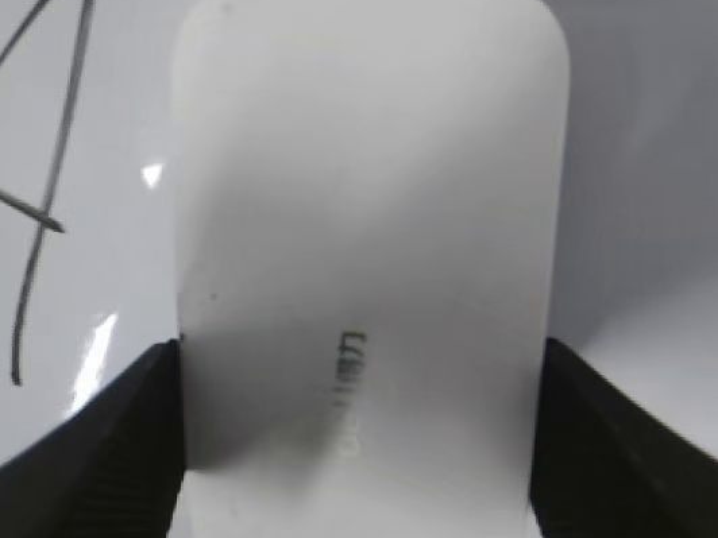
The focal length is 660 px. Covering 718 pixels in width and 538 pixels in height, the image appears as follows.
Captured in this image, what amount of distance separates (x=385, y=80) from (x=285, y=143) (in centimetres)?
1.8

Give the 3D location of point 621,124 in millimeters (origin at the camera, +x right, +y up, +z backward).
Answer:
(52, 29, -131)

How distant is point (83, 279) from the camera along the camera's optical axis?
6.55 inches

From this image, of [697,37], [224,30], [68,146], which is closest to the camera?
[224,30]

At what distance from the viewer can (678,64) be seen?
0.12m

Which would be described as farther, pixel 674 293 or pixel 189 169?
pixel 674 293

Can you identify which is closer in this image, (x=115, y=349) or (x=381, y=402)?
(x=381, y=402)

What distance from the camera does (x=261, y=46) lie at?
0.10m

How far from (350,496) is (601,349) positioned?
0.07m

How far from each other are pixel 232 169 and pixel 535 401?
0.202 ft

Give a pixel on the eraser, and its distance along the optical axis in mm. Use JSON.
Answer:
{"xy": [369, 285], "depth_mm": 106}

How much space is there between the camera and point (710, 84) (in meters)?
0.12

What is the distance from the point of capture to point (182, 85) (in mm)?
101

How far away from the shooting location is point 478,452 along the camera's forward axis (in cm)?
11.3

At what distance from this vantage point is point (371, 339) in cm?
10.9

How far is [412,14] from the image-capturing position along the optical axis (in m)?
0.10

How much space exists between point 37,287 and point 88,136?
0.143 feet

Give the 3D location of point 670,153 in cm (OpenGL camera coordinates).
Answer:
(6.1, 2.3, -13.0)
